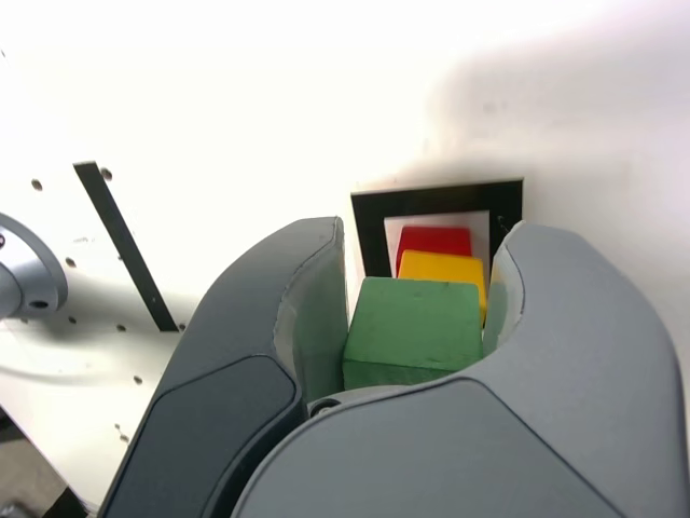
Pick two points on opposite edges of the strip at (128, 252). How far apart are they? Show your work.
Actual span ≈ 14.6 cm
Opposite edges: (84, 163), (167, 330)
Span in pixels = √((167 − 84)² + (330 − 163)²) = 186 px
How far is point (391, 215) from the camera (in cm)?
25.6
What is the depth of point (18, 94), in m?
0.268
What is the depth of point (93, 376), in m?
0.418
